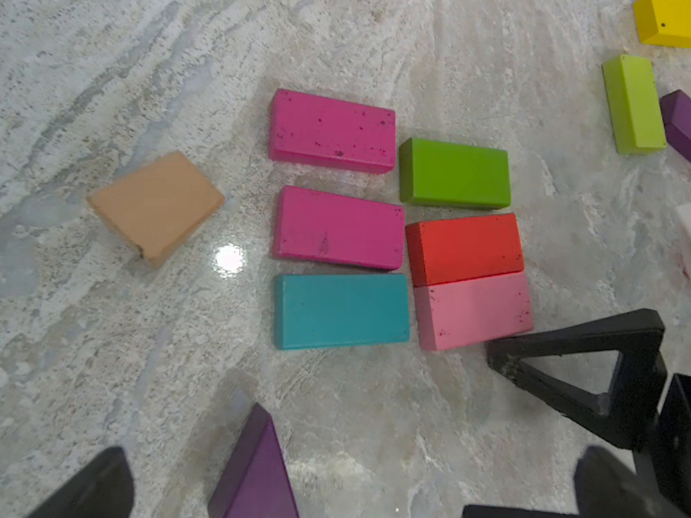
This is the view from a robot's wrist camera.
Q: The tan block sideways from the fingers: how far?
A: 7.4 centimeters left.
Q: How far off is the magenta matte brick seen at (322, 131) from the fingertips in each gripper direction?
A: 1.6 centimeters left, 1.7 centimeters up, 14.4 centimeters forward.
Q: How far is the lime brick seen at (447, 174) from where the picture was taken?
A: 23.9 centimeters.
